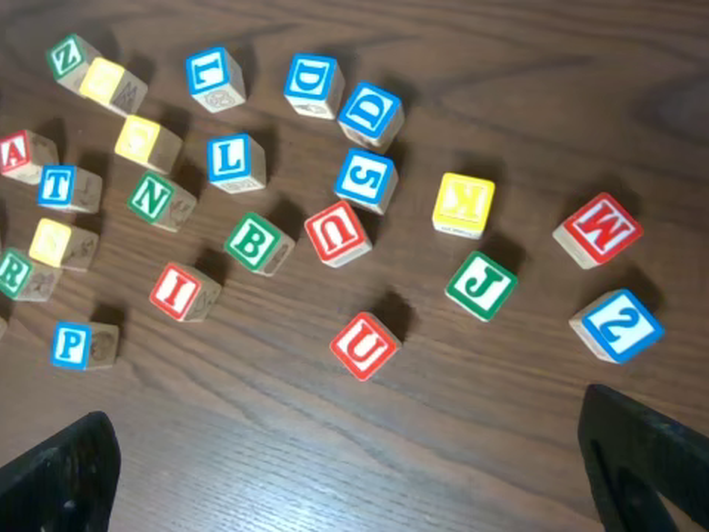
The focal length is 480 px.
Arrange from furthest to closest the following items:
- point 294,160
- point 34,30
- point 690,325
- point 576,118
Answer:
point 34,30
point 294,160
point 576,118
point 690,325

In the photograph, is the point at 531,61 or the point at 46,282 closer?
the point at 531,61

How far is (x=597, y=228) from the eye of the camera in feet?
0.871

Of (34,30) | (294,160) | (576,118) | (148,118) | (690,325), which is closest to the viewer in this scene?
(690,325)

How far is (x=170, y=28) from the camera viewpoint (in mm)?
373

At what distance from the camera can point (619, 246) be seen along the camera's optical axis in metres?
0.262

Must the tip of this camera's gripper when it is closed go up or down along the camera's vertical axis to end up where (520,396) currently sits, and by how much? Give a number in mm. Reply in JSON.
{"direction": "down", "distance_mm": 44}

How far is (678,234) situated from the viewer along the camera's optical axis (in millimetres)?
285

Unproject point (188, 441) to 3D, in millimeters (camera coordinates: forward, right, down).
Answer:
(331, -117, 123)

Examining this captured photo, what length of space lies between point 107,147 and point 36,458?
35.8 cm

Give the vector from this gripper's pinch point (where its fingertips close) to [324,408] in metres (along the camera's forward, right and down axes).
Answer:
(0.220, -0.015, 0.059)

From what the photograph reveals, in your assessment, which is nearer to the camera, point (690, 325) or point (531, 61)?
point (690, 325)

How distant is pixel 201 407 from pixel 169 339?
0.179 feet

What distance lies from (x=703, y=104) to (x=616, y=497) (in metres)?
0.294

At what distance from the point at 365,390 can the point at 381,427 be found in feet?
0.082

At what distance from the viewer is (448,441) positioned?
11.71 inches

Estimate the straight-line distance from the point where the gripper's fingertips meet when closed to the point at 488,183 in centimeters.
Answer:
21.8

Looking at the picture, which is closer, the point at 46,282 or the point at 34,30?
the point at 46,282

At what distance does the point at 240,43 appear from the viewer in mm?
359

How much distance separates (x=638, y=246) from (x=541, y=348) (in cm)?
8.3

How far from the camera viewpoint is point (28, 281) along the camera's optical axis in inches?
13.40

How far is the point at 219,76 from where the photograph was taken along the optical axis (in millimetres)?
324

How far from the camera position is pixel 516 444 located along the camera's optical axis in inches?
11.40

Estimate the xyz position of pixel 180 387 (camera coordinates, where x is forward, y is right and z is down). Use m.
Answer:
(0.337, -0.124, 0.087)

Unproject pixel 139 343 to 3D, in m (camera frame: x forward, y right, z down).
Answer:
(0.347, -0.159, 0.057)

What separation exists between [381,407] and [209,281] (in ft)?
0.467

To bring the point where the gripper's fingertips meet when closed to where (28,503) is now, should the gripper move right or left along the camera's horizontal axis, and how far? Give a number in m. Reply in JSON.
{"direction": "left", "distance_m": 0.043}
